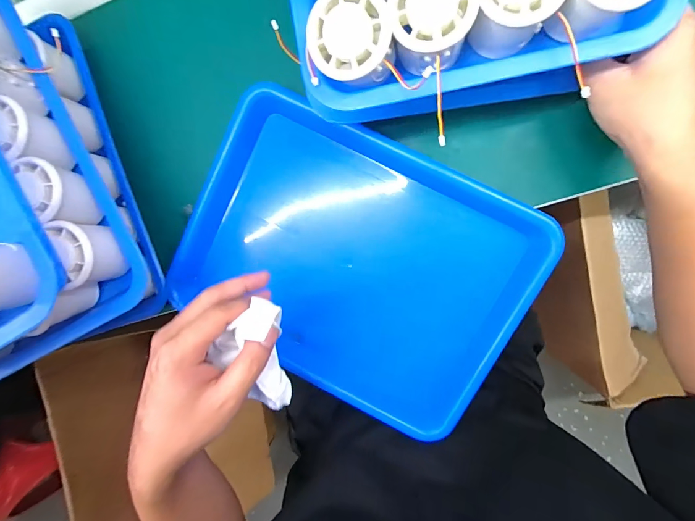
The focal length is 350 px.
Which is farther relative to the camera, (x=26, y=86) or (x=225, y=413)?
(x=26, y=86)

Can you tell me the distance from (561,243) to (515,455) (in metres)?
0.19

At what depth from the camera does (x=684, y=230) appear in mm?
258

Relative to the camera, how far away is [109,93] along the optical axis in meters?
0.39

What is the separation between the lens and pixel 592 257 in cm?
61.1

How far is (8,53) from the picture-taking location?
12.05 inches

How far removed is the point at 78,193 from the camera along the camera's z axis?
31.9 cm

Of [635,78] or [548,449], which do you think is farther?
[548,449]

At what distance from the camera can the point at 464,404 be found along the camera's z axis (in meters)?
0.35

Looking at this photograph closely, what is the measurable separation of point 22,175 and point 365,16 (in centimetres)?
29.9

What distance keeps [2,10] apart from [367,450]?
1.762 ft

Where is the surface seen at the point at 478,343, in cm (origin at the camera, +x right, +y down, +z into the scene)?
(13.3, 8.5, 35.8)

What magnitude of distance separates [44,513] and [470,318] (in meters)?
1.91

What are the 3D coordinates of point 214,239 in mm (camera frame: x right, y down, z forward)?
(-148, -23, 391)

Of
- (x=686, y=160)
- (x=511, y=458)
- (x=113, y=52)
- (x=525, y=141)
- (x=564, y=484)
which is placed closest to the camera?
(x=686, y=160)

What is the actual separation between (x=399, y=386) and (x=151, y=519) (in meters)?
0.24

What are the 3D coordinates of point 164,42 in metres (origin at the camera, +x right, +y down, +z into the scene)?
(-0.219, -0.260, 0.420)

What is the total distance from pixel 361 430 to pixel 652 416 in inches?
10.46

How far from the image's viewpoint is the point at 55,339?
33.1cm

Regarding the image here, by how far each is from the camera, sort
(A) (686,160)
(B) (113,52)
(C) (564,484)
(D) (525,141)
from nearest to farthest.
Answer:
(A) (686,160) < (C) (564,484) < (D) (525,141) < (B) (113,52)

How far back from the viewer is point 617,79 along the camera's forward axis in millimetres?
257

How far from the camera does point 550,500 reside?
266mm

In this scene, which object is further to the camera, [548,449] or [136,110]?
[136,110]
